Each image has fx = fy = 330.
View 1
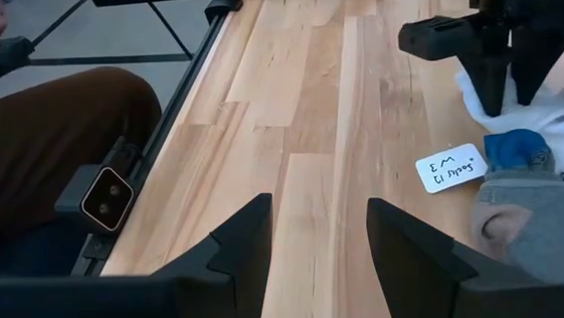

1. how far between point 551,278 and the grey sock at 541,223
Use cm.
3.1 cm.
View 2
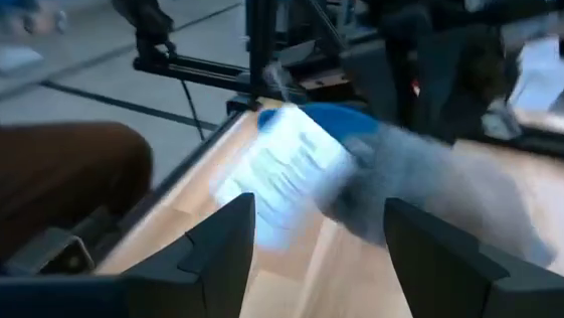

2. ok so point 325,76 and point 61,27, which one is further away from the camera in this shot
Point 61,27.
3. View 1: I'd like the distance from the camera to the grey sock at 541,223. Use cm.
19.1 cm.
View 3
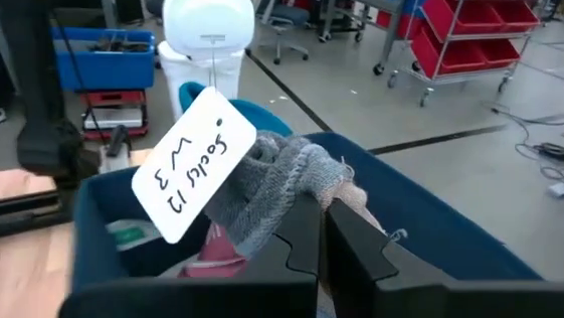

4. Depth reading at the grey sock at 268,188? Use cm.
11.0 cm.
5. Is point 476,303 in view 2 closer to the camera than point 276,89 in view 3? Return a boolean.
True
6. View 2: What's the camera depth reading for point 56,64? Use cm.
260.5 cm.
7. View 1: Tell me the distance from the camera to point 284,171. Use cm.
30.2 cm.
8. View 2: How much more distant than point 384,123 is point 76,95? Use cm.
205.3 cm.
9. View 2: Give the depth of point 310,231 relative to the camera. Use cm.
35.5 cm.
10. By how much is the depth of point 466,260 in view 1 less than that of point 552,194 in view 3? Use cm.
182.9 cm.
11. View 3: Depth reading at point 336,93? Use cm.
279.0 cm.
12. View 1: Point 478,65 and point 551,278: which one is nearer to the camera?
Point 551,278.
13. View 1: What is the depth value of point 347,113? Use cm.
33.7 cm.
